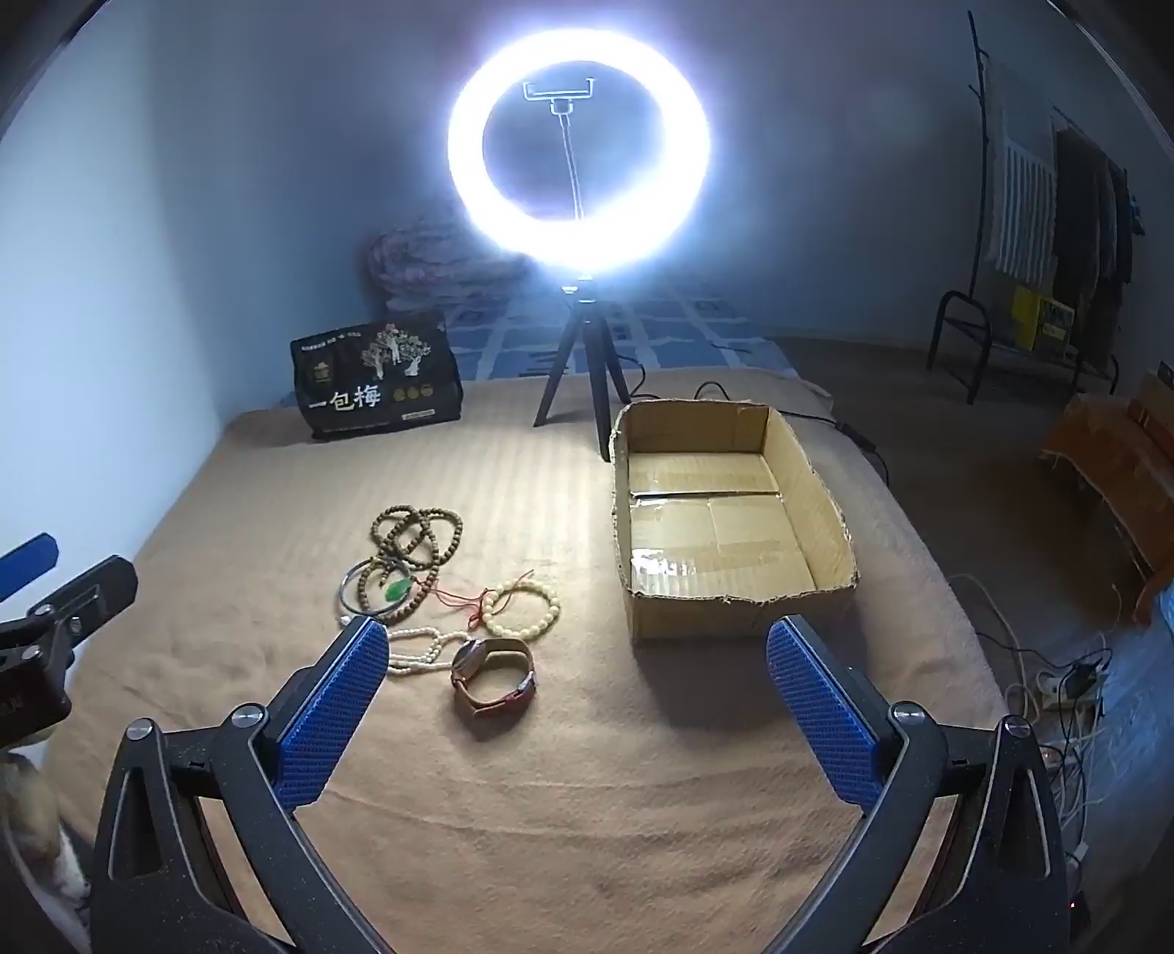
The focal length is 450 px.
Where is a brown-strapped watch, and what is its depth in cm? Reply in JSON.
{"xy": [470, 657], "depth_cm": 29.3}
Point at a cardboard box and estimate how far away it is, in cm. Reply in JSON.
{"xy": [731, 534], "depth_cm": 38.6}
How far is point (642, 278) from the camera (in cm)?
125.3
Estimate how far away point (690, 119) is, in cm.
30.9
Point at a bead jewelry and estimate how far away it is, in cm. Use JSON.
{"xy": [491, 597], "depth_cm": 35.4}
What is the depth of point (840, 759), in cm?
6.5
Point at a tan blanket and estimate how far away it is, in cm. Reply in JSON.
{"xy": [658, 806], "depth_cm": 21.8}
